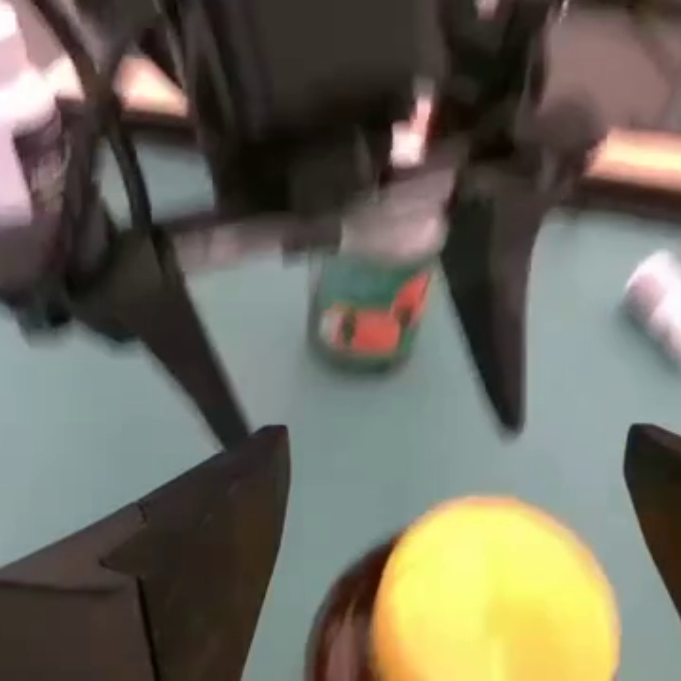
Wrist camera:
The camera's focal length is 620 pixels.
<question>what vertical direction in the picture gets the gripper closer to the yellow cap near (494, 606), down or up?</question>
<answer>Down</answer>
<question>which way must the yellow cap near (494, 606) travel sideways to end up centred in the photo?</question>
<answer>Left</answer>
